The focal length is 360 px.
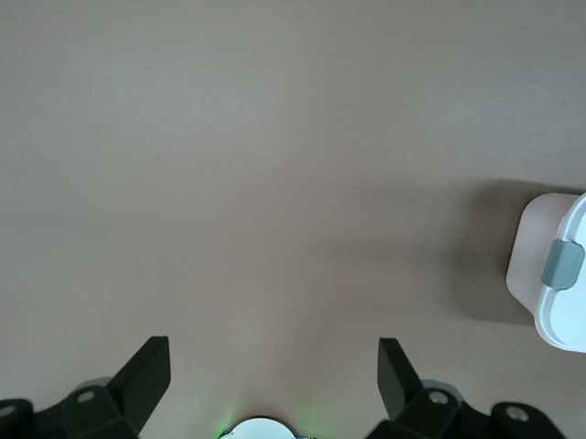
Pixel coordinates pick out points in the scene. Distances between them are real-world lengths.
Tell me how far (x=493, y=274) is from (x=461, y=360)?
0.597 feet

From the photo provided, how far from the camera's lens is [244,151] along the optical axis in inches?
23.87

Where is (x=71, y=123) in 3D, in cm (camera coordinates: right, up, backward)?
(-38.5, 17.1, -60.4)

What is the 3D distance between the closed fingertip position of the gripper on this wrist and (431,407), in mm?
82

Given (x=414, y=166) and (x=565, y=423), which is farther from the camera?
(x=565, y=423)

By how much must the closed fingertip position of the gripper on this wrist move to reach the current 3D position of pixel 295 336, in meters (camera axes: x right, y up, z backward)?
(0.009, -0.155, -0.517)

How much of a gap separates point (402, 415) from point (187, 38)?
0.623m

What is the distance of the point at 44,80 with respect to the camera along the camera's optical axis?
58.9cm

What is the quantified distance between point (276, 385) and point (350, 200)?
0.398 metres

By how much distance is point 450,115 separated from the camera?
0.583m

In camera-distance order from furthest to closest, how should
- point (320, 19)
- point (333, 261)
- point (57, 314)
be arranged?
1. point (57, 314)
2. point (333, 261)
3. point (320, 19)

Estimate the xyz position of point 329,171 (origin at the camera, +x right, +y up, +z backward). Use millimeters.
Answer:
(57, 89, -610)

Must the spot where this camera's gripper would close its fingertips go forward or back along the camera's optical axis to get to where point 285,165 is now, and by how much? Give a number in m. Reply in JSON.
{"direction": "forward", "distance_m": 0.445}

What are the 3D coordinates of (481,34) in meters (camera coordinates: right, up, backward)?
(0.292, 0.299, -0.554)

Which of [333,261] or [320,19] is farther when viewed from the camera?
[333,261]

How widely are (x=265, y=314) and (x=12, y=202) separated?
504 millimetres

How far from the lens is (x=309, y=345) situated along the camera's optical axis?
0.685 meters

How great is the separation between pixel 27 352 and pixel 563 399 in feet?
3.516

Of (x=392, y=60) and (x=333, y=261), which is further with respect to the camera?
(x=333, y=261)

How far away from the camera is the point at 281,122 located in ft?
1.948

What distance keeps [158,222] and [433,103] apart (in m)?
0.515

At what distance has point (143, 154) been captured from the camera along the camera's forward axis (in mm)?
612

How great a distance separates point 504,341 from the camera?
67.1cm

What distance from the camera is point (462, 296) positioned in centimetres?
65.3

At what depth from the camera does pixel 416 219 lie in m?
0.623

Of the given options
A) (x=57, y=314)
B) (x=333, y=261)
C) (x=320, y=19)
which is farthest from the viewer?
(x=57, y=314)

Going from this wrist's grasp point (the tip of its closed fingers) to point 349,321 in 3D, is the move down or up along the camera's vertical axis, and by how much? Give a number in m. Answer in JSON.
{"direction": "down", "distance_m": 0.123}
